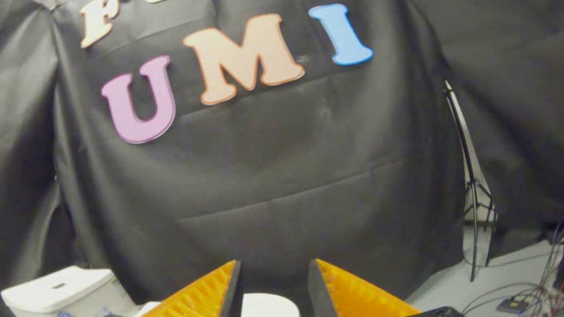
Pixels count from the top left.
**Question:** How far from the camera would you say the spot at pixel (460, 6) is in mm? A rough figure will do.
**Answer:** It's roughly 709 mm from the lens.

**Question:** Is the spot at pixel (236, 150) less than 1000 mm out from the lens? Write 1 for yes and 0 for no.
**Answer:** 1

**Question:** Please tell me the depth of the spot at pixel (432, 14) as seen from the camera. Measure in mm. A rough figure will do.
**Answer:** It's about 857 mm away.

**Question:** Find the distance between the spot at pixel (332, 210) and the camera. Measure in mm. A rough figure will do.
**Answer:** Close to 799 mm.

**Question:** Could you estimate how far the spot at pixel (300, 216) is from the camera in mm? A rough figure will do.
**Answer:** 793 mm, roughly.

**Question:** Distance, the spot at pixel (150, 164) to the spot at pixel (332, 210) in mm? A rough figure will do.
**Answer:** approx 607 mm

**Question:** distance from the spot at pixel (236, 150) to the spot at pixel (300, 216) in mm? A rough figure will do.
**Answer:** About 302 mm apart.

